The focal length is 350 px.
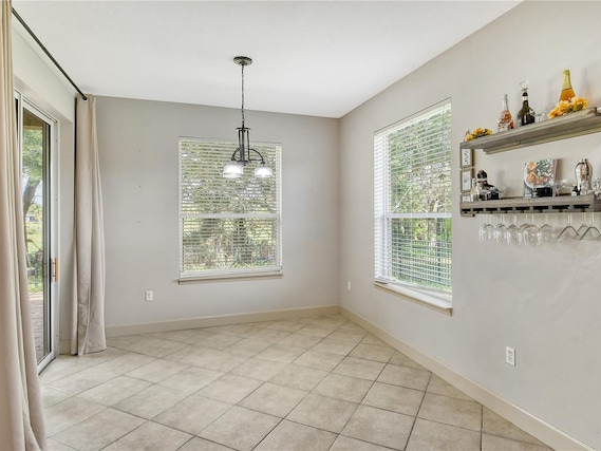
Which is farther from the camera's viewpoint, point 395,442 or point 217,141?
point 217,141

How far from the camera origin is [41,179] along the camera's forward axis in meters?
3.23

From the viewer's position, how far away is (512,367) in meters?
2.34

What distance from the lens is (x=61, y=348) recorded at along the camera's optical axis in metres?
3.57

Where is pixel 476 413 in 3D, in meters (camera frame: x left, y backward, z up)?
(-1.22, -2.44, -1.30)

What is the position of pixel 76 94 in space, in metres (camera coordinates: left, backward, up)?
(2.34, -3.69, 1.37)

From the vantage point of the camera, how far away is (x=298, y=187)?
472 centimetres

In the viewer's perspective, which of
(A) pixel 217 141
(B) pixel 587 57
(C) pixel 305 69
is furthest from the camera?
(A) pixel 217 141

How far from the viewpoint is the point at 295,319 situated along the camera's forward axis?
464cm

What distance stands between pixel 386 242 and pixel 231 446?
2.53m

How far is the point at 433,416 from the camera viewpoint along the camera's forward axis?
2409mm

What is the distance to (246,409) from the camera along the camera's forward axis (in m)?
2.52

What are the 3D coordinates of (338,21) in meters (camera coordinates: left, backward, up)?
(-0.27, -2.45, 1.42)

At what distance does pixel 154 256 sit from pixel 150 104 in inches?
69.7

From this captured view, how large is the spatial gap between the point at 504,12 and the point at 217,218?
3.42 m

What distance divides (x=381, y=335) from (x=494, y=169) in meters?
2.16

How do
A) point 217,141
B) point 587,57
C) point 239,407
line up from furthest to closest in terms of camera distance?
point 217,141 > point 239,407 > point 587,57

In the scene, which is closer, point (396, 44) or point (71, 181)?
point (396, 44)

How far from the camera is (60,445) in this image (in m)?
2.12

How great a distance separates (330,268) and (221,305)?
153cm

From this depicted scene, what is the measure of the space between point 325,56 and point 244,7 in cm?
90

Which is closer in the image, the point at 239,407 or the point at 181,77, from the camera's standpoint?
the point at 239,407

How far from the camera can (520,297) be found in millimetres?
2285
